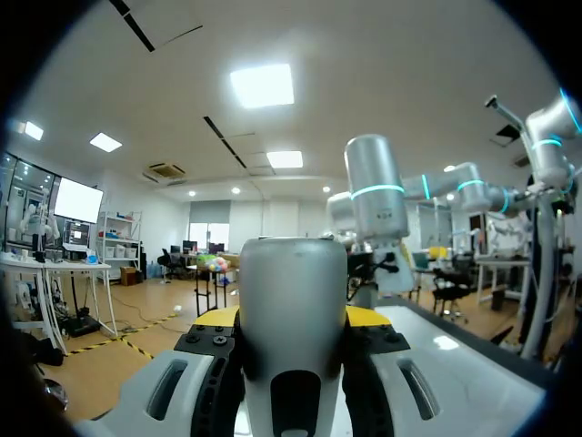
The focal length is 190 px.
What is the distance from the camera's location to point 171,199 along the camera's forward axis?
4.980m

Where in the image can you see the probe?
(293, 319)

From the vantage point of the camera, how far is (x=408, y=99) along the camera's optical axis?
5.272 ft

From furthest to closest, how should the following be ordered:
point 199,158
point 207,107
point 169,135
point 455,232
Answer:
point 455,232
point 199,158
point 169,135
point 207,107

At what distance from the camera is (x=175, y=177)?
3.848 m

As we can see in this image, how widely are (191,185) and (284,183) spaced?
231.8 cm

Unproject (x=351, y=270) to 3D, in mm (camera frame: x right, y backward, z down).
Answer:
(92, -301, 75)

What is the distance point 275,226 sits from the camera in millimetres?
5104

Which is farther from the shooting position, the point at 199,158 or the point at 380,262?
the point at 199,158

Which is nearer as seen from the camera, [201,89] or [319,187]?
[201,89]

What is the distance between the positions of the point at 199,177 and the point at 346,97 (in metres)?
3.637

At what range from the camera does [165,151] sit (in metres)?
2.650

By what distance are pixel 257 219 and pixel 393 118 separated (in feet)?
13.462

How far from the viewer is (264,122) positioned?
230.3cm

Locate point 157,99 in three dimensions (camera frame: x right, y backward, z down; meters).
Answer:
(-1.614, -1.451, -1.470)

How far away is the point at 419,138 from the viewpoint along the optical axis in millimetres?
2339

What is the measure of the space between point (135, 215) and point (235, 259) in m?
3.429

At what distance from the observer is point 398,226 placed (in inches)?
10.70
